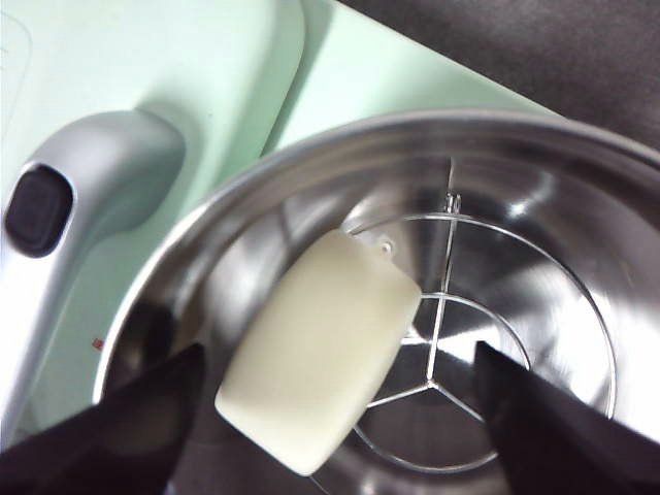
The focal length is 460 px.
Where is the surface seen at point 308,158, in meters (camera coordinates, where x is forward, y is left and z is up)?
(0.094, 0.006, 0.018)

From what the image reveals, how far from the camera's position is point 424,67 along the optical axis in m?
0.14

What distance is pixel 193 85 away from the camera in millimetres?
126

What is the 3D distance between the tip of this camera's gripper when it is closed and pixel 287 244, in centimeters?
3.6

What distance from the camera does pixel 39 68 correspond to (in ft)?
0.44

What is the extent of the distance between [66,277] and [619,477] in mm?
121

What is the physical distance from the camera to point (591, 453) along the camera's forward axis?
0.242 feet

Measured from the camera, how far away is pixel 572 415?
84 mm

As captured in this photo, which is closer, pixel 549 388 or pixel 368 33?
pixel 549 388

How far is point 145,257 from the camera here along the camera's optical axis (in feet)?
0.49

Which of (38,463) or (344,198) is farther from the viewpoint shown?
(344,198)

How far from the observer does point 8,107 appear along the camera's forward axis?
0.14m

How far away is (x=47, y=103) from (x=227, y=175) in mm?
56

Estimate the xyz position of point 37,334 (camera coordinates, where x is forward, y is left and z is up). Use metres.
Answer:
(0.122, 0.078, -0.023)

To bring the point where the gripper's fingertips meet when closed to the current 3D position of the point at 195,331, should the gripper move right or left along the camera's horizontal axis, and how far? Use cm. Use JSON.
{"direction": "left", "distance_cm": 4.0}

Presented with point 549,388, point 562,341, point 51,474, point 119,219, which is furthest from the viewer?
point 562,341

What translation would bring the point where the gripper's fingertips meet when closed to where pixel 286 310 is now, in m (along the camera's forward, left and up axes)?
(-0.015, 0.013, 0.015)

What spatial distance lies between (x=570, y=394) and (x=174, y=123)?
0.15 m

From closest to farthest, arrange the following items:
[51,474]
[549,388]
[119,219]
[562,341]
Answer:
[51,474] < [549,388] < [119,219] < [562,341]

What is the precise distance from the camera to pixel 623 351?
0.480 feet

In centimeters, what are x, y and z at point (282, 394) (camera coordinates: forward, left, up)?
(10.9, 1.3, -3.5)

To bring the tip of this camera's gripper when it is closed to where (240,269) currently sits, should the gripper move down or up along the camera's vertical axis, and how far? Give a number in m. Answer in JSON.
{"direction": "up", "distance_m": 0.023}

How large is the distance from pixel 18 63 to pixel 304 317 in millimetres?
114

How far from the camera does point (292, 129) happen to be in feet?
0.48

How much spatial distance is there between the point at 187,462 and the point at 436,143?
0.12 metres

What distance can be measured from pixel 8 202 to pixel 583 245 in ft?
0.50

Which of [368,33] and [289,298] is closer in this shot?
[289,298]
